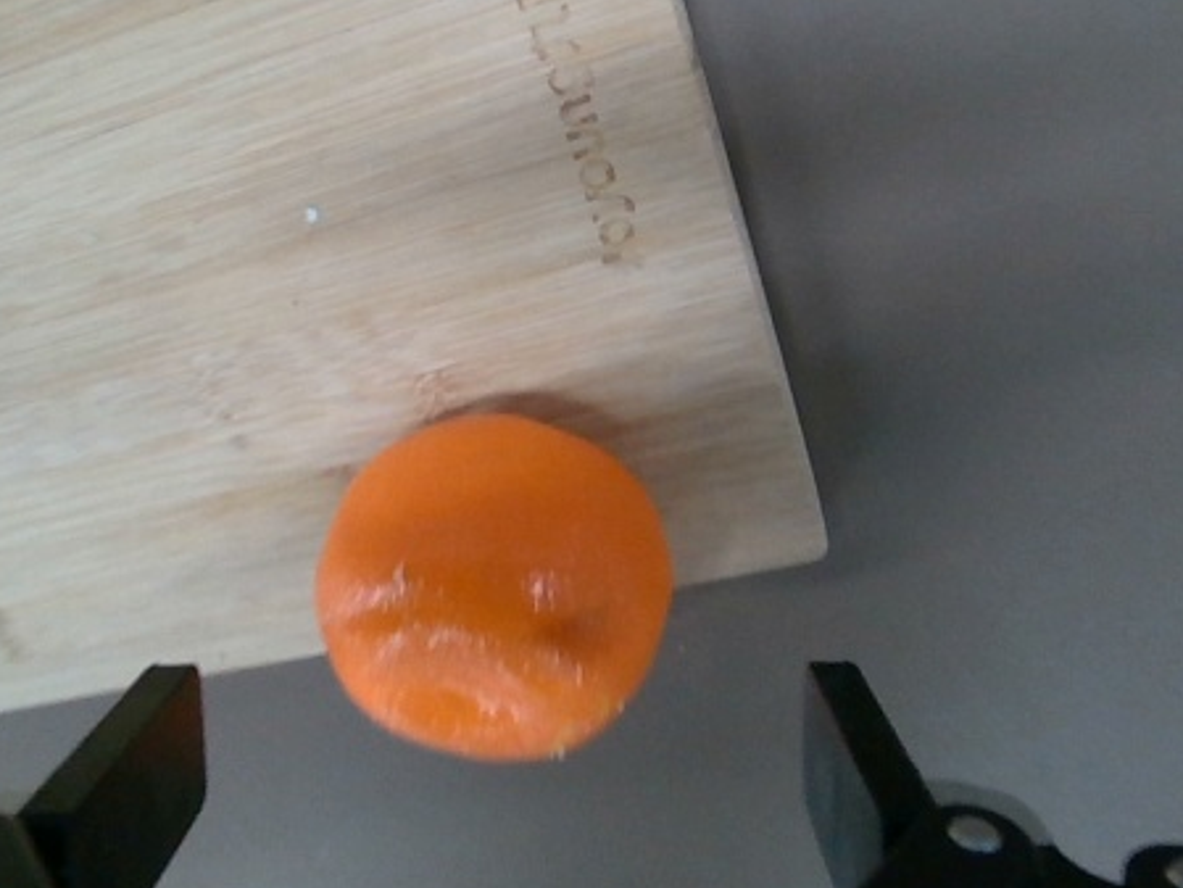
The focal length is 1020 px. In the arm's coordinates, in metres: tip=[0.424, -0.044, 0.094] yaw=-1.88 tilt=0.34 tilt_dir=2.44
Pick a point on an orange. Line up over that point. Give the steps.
Orange: pixel (494, 575)
Where the gripper would land: (541, 544)
Error right in the picture ≈ -0.008 m
Error up in the picture ≈ -0.004 m
Picture right, in the arm's axes = (cos(yaw), sin(yaw)) = (cos(-1.88), sin(-1.88)) = (-0.304, -0.953)
Picture up, in the arm's axes = (-sin(yaw), cos(yaw)) = (0.953, -0.304)
Move = error right × picture right + error up × picture up = -0.008 × (-0.304, -0.953) + (-0.004) × (0.953, -0.304) = (-0.001, 0.009) m
Target = tip + move = (0.424, -0.044) + (-0.001, 0.009) = (0.423, -0.035) m
Distance to move = √((-0.001)² + 0.009²) = 0.009 m
Lined up before moving (within 0.02 m)? 0.009 < 0.02, so yes
